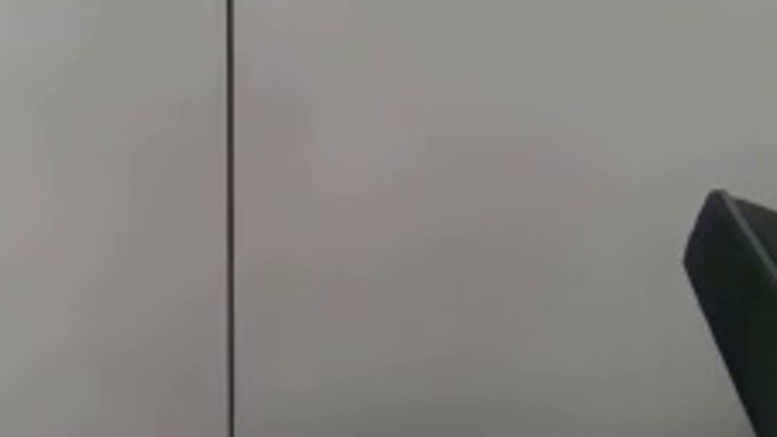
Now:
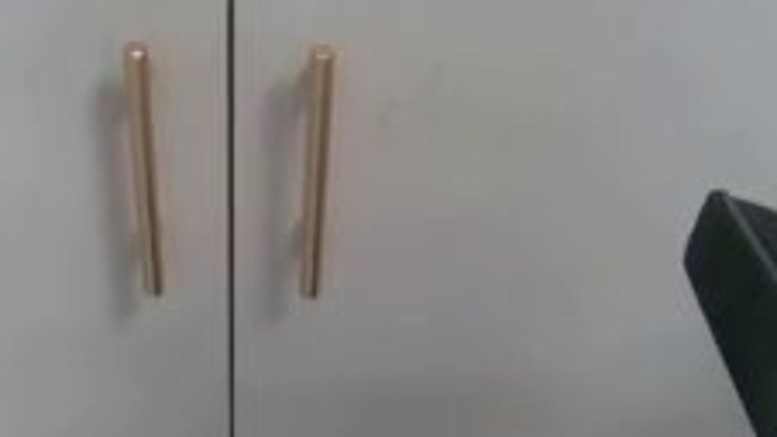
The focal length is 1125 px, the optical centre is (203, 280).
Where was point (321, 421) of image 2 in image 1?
[343, 81]
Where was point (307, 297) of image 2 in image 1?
out of view
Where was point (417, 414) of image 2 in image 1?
[469, 70]
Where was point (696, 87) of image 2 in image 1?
out of view
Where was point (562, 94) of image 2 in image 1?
out of view
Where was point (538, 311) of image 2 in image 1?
out of view
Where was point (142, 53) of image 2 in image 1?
out of view
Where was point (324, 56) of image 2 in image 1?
out of view
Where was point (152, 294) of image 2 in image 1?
out of view
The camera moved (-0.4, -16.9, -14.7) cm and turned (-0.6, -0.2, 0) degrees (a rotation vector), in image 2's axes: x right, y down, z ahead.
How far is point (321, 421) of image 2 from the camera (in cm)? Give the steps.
Same point in image 1: (343, 81)
Lens distortion: small
Corrected for the turn = (343, 81) rotated by (0.6, 0.2, 0) degrees = (347, 69)
Parallax in y = 69 - 421 = -352 px
Pixels from centre = 69 - 280 = -211 px
Depth = (focal length × move down - pixels from centre × move ahead) / parallax = (1125 × (-16.9) - (-211) × (-14.7)) / (-352) = (-19012.5 - 3101.7) / (-352) = -22114.2 / (-352) = 62.8 cm
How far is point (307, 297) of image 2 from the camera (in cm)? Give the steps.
Same point in image 1: out of view, so can't triangulate
Depth by eye ≈ 54.4 cm
